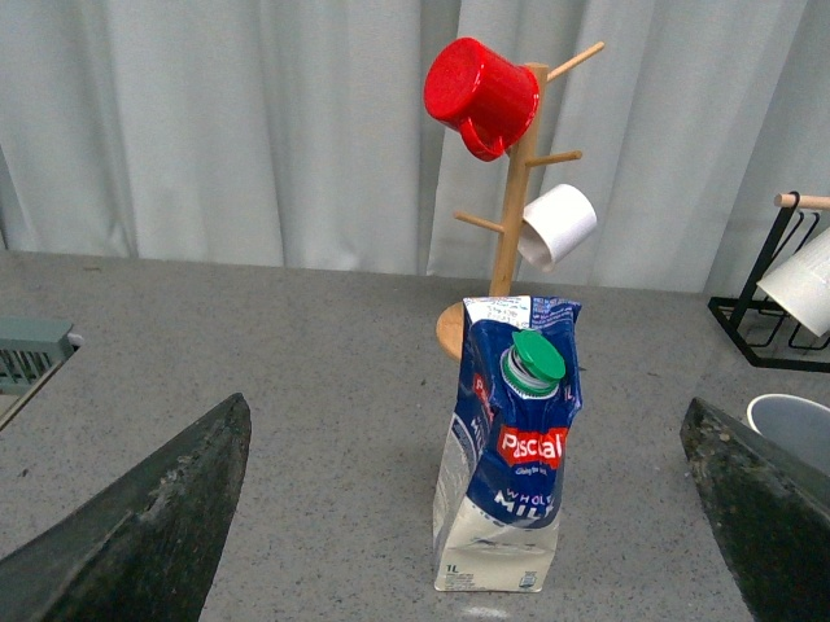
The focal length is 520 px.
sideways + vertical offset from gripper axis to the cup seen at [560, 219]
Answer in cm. right 13.6 centimeters / down 10.5 centimeters
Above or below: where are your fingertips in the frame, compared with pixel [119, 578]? above
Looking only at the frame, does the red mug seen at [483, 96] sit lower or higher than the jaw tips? higher
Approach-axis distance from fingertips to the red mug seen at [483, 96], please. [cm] 34.7 centimeters
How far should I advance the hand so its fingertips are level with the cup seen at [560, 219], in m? 0.415 meters
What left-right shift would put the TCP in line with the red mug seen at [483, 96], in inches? right 1.7 inches
